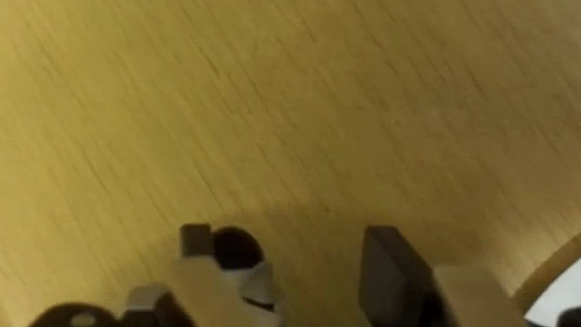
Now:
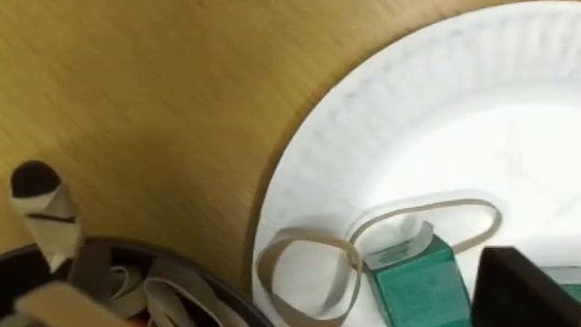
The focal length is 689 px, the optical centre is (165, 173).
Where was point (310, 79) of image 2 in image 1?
out of view
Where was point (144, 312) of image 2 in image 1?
out of view
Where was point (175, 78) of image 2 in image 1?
[420, 163]
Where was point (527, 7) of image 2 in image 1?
out of view
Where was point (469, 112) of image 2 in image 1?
out of view
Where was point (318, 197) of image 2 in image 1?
out of view
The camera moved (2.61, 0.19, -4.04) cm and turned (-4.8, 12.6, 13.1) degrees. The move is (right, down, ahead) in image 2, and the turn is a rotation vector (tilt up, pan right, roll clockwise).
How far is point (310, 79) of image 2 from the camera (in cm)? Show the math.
Match in image 1: out of view, so can't triangulate
Depth ≈ 29.3 cm
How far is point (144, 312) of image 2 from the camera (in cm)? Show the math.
Match in image 1: out of view, so can't triangulate
Depth ≈ 29.6 cm
